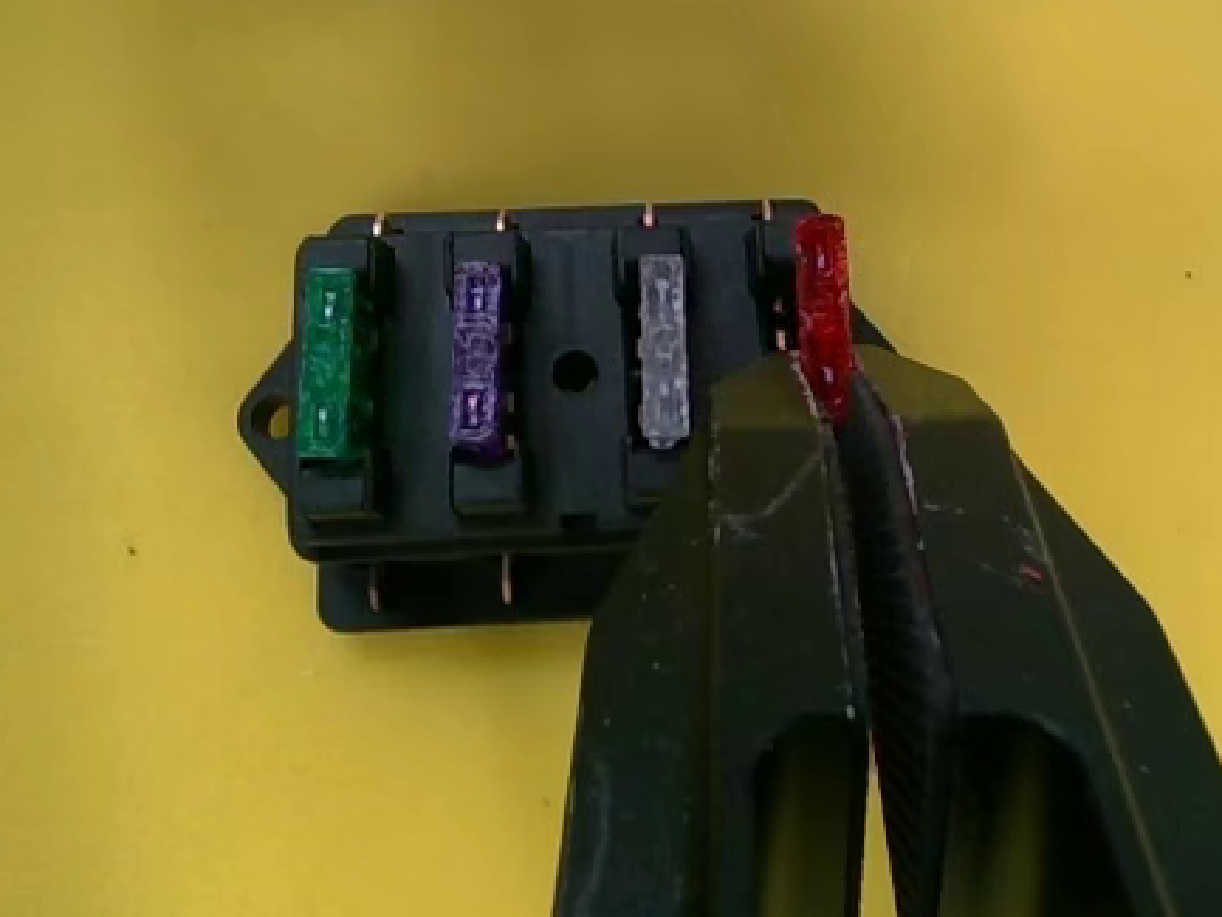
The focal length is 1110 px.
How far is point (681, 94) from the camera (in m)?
0.15
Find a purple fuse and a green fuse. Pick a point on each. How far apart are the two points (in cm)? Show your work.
Purple fuse: at (481, 286), depth ≈ 12.4 cm
Green fuse: at (337, 345), depth ≈ 11.9 cm
Gap across the image ≈ 1.6 cm
Depth gap = 12.4 − 11.9 = 0.5 cm
Straight-line distance = √(gap across the image² + depth gap²) = √(1.6² + 0.5²) = 1.7 cm
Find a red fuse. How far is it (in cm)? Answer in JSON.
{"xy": [825, 314], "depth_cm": 10.1}
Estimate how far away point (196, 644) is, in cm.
13.0
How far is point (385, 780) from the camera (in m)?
0.13
